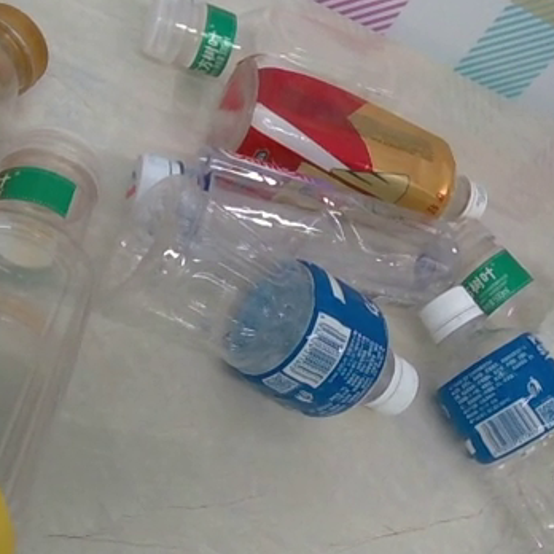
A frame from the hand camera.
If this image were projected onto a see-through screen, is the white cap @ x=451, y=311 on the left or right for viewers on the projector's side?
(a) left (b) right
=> b
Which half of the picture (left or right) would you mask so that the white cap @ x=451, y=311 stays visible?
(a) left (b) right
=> a
